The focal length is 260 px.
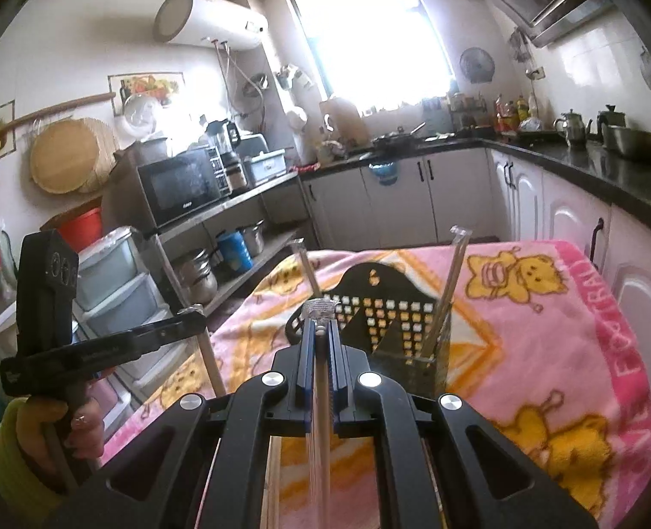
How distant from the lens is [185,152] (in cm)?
96.1

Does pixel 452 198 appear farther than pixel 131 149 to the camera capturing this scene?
Yes

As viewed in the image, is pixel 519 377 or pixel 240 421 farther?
pixel 519 377

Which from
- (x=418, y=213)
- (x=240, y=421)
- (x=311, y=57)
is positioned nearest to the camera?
(x=240, y=421)

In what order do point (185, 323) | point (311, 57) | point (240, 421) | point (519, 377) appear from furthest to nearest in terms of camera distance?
point (311, 57)
point (519, 377)
point (185, 323)
point (240, 421)

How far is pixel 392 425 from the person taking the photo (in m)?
0.06

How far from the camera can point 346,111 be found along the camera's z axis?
191.8 cm

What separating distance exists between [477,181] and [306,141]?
1.41 metres

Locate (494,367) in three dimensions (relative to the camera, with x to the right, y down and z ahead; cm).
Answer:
(21.9, 13.3, 26.8)

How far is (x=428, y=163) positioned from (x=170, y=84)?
1725 millimetres

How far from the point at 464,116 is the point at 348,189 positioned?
109.2 cm

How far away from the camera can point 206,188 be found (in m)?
1.08

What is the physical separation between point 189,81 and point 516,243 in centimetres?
199.6

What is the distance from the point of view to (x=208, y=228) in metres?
1.50

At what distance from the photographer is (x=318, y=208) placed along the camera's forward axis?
1.85 m

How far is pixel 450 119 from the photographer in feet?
5.41

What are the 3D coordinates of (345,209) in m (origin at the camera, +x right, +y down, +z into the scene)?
(0.137, -0.381, 1.788)

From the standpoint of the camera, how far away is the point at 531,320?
0.30 metres

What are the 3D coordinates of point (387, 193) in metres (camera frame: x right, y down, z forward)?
(0.406, -0.462, 1.628)

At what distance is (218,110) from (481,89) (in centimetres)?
200.7

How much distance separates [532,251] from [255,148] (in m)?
1.71

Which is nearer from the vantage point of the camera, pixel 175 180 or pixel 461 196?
pixel 175 180

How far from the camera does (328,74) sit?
6.296 feet
